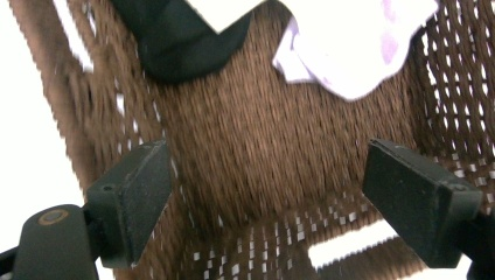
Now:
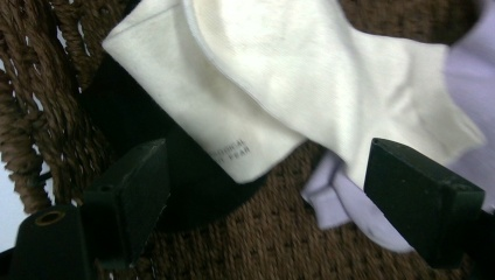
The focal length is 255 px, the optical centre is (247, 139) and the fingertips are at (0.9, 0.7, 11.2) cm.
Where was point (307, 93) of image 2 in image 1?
out of view
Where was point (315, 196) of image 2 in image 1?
[283, 63]
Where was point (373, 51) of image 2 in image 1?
out of view
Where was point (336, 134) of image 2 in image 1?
out of view
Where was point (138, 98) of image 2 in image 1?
out of view
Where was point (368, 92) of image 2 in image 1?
out of view
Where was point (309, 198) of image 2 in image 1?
[279, 66]
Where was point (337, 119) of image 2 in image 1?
out of view
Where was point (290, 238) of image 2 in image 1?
[269, 104]
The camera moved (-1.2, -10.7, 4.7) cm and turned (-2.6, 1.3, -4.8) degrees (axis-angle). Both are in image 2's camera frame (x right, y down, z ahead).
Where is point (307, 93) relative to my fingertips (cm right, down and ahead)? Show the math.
Same point in image 1: out of view, so can't triangulate
Estimated depth ≈ 12.2 cm
Right of the camera = (x - centre x) * depth / focal length = (307 - 247) * 12.2 / 255 = 2.9 cm
Down from the camera = (y - centre y) * depth / focal length = (93 - 139) * 12.2 / 255 = -2.2 cm
Offset = (right, down, depth) - fingertips = (2.9, -2.2, 12.2) - (0.9, 0.7, 11.2) = (2.0, -2.9, 1.0) cm
Between the fingers? no
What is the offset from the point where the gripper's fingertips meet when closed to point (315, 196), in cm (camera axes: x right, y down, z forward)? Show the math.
Same point in image 1: (283, 63)
Lens distortion: small
Corrected for the turn = (283, 63) rotated by (2.6, -1.3, 4.8) degrees = (284, 54)
Disparity in y = 54 - 196 = -142 px
Pixels from centre = 54 - 139 = -85 px
Depth = (focal length * move down - pixels from centre * move ahead) / disparity = (255 * (-10.7) - (-85) * 4.7) / (-142) = (-2728.5 - (-399.5)) / (-142) = -2329 / (-142) = 16.4 cm
Right of the camera = (x - centre x) * depth / focal length = (315 - 247) * 16.4 / 255 = 4.4 cm
Down from the camera = (y - centre y) * depth / focal length = (196 - 139) * 16.4 / 255 = 3.7 cm
Offset = (right, down, depth) - fingertips = (4.4, 3.7, 16.4) - (0.9, 0.7, 11.2) = (3.5, 3.0, 5.2) cm
Between the fingers? no
